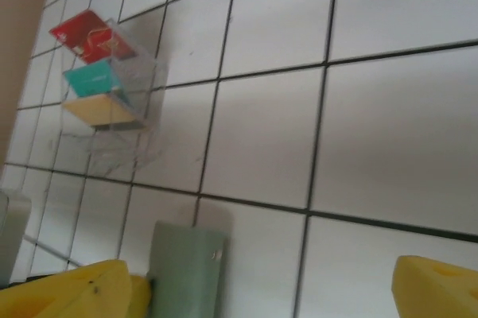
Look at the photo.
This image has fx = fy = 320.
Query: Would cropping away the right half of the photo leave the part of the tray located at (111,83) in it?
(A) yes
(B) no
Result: A
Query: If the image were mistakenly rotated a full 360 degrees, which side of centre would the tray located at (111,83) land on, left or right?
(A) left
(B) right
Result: A
